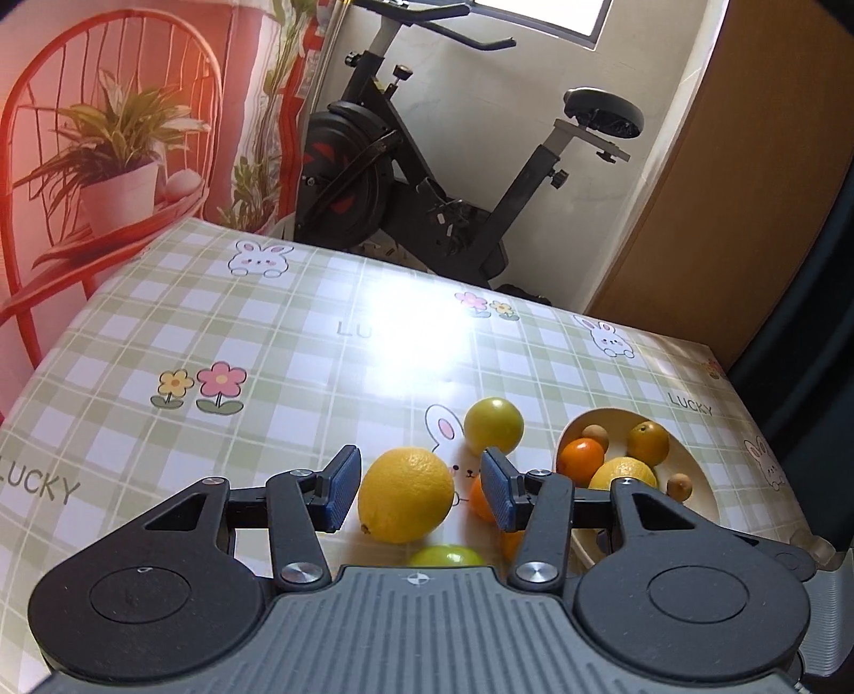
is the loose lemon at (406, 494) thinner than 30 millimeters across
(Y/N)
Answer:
N
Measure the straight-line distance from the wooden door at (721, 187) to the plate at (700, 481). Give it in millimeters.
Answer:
approx. 476 millimeters
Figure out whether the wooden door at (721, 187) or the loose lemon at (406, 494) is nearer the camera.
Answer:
the loose lemon
